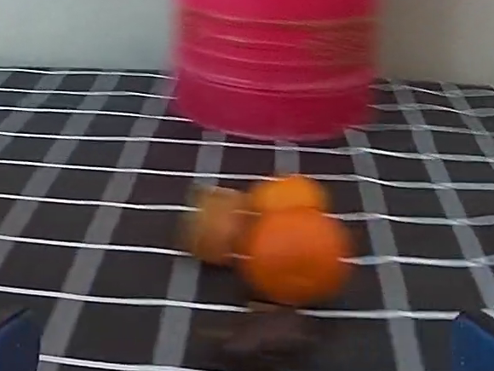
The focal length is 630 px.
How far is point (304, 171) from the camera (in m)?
0.371
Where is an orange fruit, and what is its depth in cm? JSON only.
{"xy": [296, 252], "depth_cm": 24.7}
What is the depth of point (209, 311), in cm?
25.8
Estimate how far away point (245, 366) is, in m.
0.215
